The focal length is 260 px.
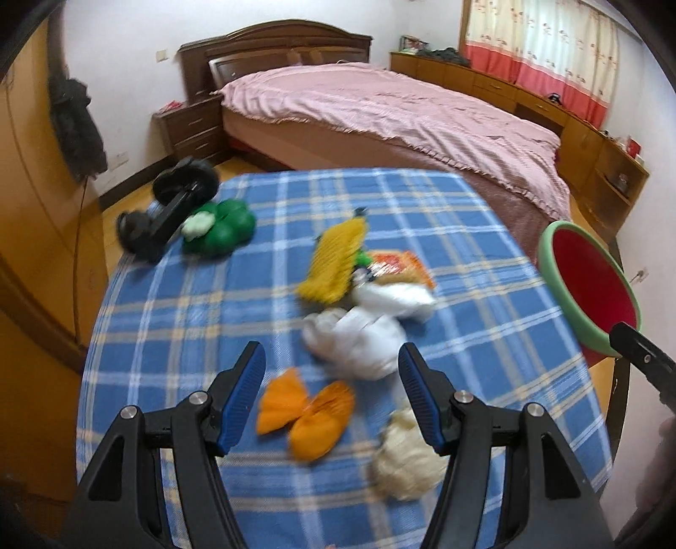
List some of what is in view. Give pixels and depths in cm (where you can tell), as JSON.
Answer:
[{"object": "white crumpled tissue", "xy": [355, 340], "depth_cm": 17.3}, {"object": "cream wad", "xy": [408, 458], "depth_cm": 12.5}, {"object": "snack packet", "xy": [397, 266], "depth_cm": 24.2}, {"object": "yellow foam net", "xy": [334, 264]}, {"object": "orange crumpled wrapper", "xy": [306, 416], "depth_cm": 15.8}, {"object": "blue plaid cloth", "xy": [178, 313], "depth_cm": 22.7}]

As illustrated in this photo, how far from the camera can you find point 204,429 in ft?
0.203

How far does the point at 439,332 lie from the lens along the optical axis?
0.723ft

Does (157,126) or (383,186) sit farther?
(157,126)

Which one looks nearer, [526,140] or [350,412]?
[350,412]

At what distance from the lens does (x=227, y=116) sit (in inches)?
52.49

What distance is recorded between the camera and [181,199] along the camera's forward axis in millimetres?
279

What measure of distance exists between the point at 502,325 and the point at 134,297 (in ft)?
1.327

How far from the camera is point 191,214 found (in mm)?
299

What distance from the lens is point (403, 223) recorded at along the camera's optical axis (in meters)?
0.319

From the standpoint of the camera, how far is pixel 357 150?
88.7 cm

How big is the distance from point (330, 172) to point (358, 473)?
1.314 feet

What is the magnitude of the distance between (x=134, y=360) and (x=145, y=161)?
198.9cm

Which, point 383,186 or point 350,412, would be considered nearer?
point 350,412

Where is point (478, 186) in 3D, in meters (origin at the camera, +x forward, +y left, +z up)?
(0.658, -0.430, 0.278)

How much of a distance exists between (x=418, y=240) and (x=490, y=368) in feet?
0.555

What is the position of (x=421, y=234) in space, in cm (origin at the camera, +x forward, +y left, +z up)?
(30.5, -10.6, 5.6)

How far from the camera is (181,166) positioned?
29.0 cm
